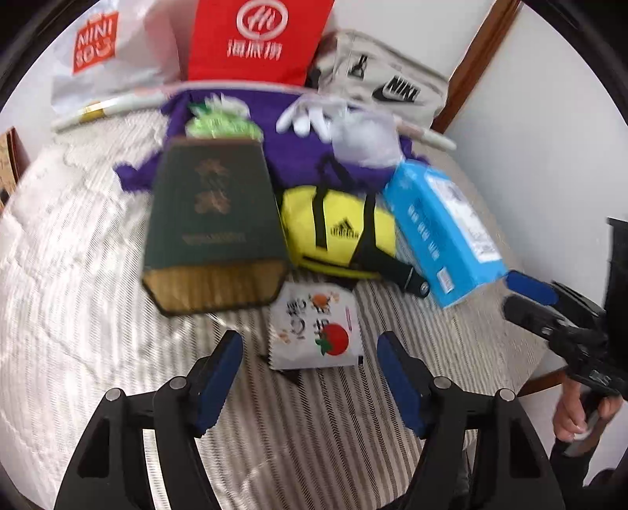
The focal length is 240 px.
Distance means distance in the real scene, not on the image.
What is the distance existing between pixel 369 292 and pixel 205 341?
0.439 ft

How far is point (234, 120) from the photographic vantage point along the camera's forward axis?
20.8cm

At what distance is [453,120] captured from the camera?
56.7 centimetres

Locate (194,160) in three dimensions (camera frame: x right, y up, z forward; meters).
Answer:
(-0.076, 0.074, 0.132)

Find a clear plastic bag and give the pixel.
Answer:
(365, 141)

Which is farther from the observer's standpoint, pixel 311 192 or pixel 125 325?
pixel 311 192

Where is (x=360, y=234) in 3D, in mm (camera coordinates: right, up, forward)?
(43, 33, 203)

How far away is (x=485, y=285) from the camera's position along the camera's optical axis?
17.8cm

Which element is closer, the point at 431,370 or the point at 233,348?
the point at 233,348

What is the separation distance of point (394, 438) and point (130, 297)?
219 mm

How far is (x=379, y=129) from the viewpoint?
0.26 meters

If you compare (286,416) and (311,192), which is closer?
(286,416)

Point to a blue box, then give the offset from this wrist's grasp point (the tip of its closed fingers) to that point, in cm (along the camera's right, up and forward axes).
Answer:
[444, 232], offset (12.4, 7.3, 6.7)

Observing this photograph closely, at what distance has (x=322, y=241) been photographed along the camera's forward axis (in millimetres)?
185

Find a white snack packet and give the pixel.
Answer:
(314, 326)

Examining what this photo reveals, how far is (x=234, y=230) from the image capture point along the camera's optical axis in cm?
11.5

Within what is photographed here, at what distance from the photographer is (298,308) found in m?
0.17

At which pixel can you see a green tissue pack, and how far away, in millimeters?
(222, 126), 201 millimeters

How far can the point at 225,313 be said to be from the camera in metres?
0.15

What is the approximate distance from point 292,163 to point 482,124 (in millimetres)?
689

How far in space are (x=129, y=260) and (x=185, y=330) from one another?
0.250 ft

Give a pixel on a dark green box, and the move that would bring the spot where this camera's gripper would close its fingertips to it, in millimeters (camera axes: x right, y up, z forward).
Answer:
(214, 212), offset (-50, 66, -14)

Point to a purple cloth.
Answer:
(298,157)
